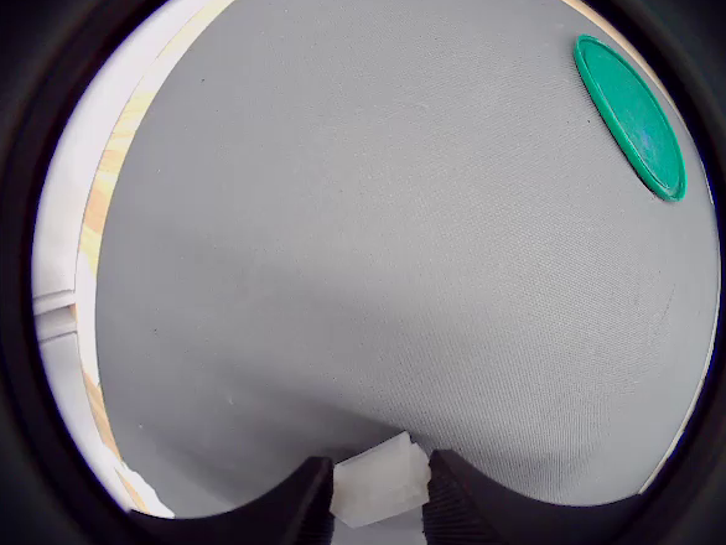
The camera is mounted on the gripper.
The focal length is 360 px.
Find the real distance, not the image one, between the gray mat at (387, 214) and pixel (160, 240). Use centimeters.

about 7.0 centimeters

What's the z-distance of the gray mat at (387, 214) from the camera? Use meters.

about 0.083 meters

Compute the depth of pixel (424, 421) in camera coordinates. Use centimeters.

about 8.4 centimeters

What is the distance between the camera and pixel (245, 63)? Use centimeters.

about 8.6 centimeters

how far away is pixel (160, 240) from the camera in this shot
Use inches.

about 3.5 inches

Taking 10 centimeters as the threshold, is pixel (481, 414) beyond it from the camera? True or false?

false

